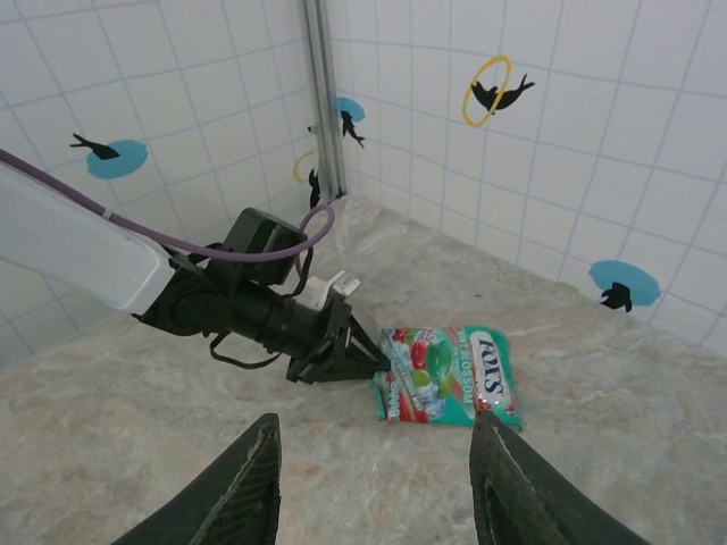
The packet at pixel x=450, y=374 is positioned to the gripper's right.
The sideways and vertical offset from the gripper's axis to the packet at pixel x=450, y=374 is 8.5 centimeters to the right and 24.2 centimeters down.
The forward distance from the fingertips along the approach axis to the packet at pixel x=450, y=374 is 32.3 centimeters.
